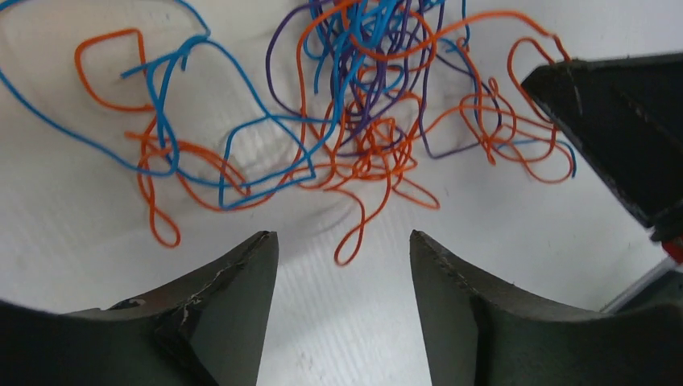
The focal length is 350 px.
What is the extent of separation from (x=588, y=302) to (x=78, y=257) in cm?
36.0

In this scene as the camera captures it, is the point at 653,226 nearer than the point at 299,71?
Yes

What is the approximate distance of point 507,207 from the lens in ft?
0.790

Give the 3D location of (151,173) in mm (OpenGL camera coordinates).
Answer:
(-86, 11, -156)

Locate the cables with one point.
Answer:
[362, 121]

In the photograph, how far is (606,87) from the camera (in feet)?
0.457

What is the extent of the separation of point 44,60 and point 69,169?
0.043 meters

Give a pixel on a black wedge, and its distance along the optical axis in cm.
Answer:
(620, 137), 13.6 cm

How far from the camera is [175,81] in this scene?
15.5cm

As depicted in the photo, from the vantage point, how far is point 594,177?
0.272m

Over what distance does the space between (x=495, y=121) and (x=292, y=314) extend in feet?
0.575

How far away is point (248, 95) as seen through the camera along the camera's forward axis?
0.549 feet

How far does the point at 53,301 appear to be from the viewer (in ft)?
0.487

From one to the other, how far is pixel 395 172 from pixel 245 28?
107mm

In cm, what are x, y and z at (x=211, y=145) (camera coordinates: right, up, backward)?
(-6.2, 2.5, -16.4)

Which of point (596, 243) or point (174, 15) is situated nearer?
point (174, 15)

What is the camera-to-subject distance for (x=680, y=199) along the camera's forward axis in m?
0.123

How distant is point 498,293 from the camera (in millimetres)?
80

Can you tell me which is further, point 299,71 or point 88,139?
point 299,71
